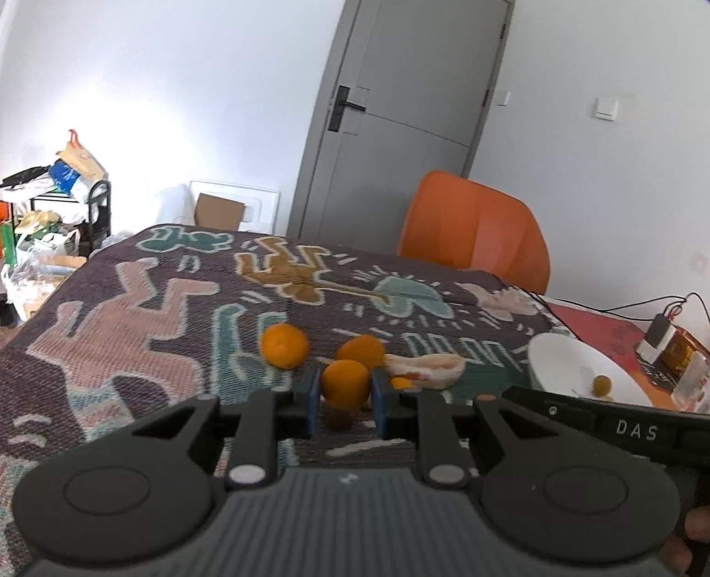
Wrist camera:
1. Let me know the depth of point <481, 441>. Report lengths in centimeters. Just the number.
8.2
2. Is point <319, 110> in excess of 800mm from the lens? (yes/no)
yes
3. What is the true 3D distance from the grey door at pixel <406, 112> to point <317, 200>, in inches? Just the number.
25.3
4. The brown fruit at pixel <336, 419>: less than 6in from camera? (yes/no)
no
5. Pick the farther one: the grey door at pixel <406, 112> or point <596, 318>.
grey door at pixel <406, 112>
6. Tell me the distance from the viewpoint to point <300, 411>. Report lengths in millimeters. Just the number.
96
